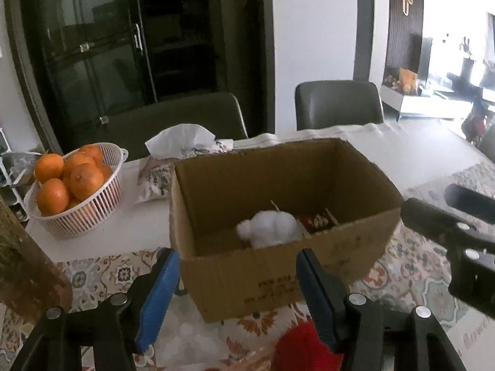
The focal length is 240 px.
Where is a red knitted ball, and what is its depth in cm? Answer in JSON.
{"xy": [302, 355], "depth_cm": 18.9}
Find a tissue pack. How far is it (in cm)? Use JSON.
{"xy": [178, 145], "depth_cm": 45.7}
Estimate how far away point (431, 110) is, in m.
2.107
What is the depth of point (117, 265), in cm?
35.1
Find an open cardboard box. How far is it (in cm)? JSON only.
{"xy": [279, 277], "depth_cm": 22.2}
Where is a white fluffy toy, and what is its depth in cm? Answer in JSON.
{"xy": [271, 229], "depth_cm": 28.3}
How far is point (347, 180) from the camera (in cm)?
31.6
